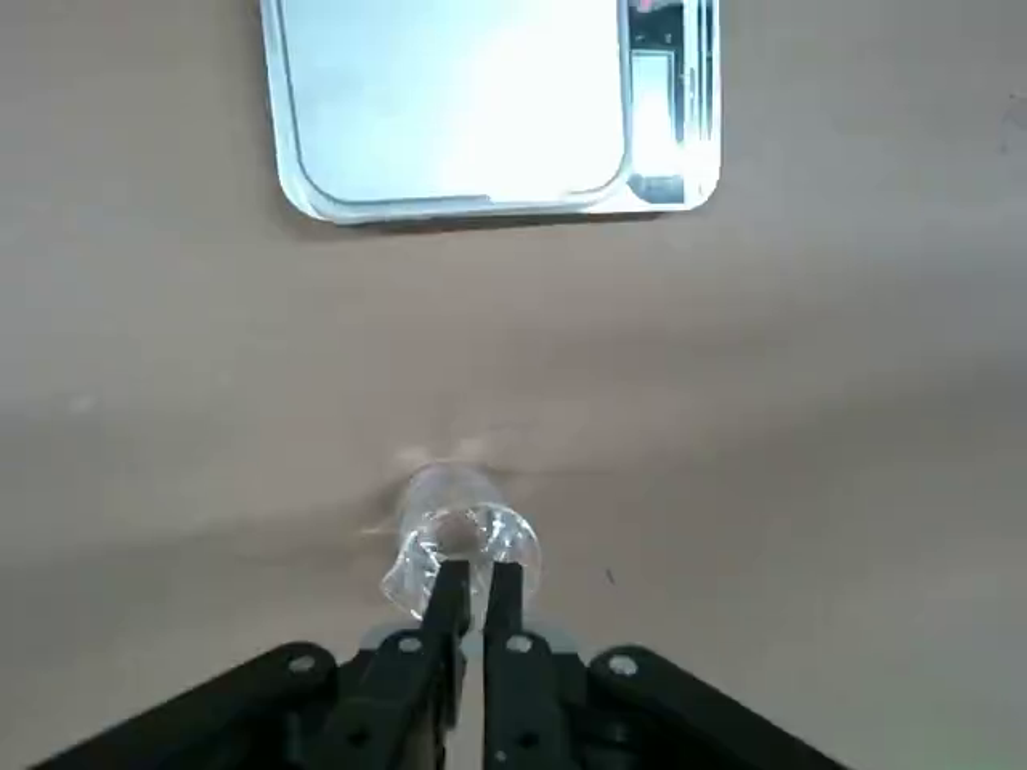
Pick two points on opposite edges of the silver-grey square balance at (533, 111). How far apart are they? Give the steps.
True size ≈ 20.1 cm
Edges: (271, 111), (719, 111)
Size in the image = 719 - 271 = 448 px
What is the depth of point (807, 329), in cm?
34.9
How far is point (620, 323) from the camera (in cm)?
32.3
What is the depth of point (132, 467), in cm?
28.1
